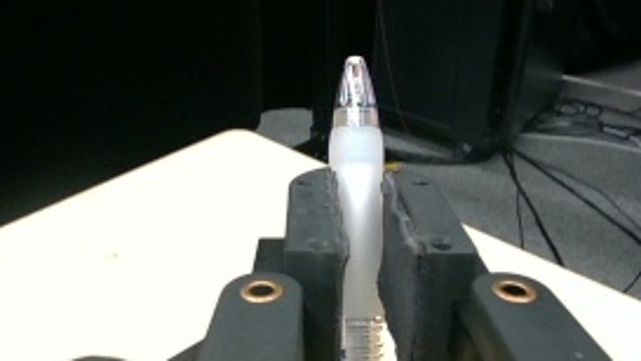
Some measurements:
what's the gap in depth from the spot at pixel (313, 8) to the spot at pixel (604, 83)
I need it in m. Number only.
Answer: 0.55
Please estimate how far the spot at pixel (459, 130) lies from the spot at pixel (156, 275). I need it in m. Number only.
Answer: 1.42
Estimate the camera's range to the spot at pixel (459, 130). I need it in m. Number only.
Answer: 1.66
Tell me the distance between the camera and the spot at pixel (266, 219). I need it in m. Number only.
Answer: 0.44
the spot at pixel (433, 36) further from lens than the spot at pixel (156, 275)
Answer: Yes
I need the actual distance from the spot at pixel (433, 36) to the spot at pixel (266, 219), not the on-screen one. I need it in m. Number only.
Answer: 1.28
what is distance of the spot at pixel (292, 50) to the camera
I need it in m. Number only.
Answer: 1.62
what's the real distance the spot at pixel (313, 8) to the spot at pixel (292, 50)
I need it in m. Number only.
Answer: 0.17
